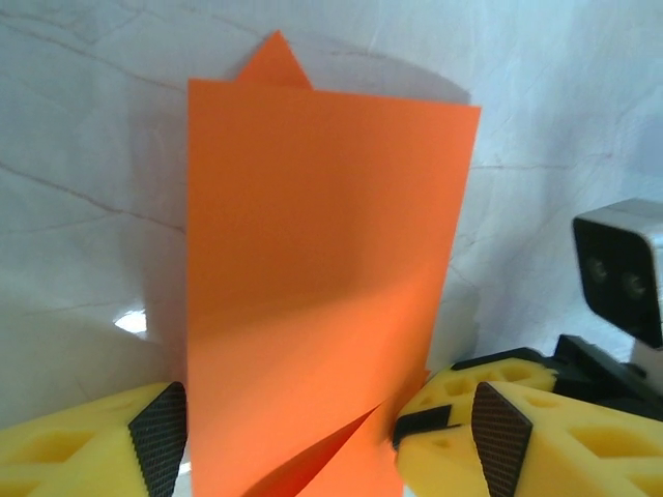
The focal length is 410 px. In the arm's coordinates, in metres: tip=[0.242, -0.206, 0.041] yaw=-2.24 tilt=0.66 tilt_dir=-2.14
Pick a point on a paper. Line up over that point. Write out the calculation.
Paper: pixel (322, 281)
Where the gripper would land: (287, 365)
Gap right in the image ≈ 0.012 m
Gap up in the image ≈ 0.021 m
Image right, in the arm's axes = (cos(yaw), sin(yaw)) = (cos(-2.24), sin(-2.24)) = (-0.620, -0.784)
Image up, in the arm's axes = (-sin(yaw), cos(yaw)) = (0.784, -0.620)
Move = gap right · image right + gap up · image up = 0.012 · (-0.620, -0.784) + 0.021 · (0.784, -0.620) = (0.009, -0.022) m
Goal = tip + move = (0.242, -0.206) + (0.009, -0.022) = (0.251, -0.228) m
Distance to move = √(0.009² + (-0.022)²) = 0.024 m
Lined up already (within 0.02 m)? 0.024 ≥ 0.02, so no
